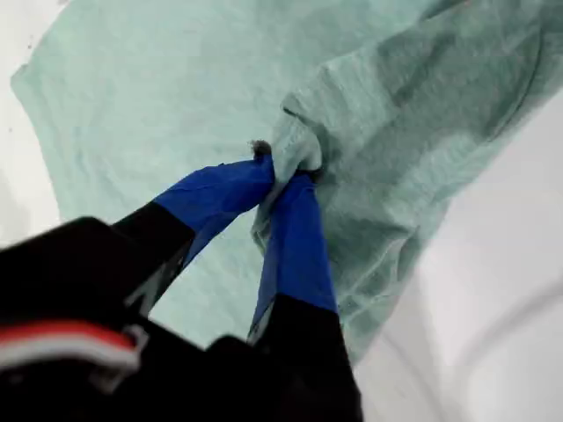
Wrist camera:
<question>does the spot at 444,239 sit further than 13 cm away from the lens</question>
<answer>Yes</answer>
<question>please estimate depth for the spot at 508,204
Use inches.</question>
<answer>It's roughly 6.8 in from the lens.</answer>
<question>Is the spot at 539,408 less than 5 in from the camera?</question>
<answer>No</answer>
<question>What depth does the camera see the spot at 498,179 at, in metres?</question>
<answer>Somewhere near 0.174 m.</answer>
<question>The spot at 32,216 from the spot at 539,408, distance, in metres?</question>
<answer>It's about 0.398 m.</answer>
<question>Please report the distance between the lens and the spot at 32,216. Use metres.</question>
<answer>0.391 m.</answer>
